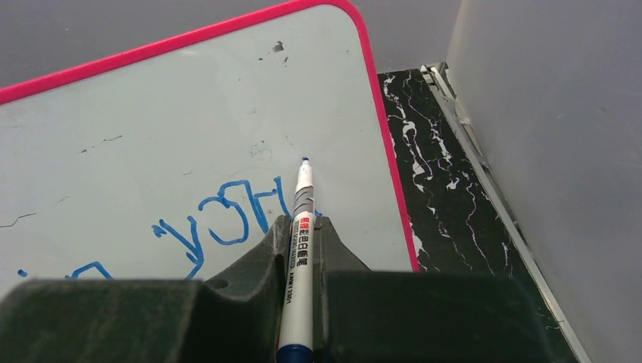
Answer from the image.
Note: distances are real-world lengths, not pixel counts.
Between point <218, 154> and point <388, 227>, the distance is 122 millimetres.
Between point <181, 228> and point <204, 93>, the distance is 75 millimetres.
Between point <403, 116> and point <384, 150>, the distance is 295 millimetres.
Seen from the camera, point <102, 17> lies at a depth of 403 millimetres.
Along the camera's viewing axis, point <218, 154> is 176 millimetres out.
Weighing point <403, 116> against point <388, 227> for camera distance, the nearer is point <388, 227>.
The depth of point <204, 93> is 165 millimetres.
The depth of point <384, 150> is 209 millimetres.
